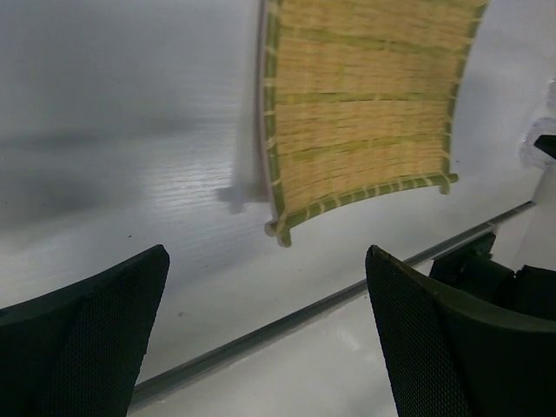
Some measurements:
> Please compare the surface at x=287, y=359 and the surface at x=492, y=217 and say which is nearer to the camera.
the surface at x=287, y=359
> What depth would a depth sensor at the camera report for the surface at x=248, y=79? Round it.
about 17 cm
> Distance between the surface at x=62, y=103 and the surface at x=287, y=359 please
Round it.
about 26 cm
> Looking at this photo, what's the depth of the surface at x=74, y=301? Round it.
about 9 cm
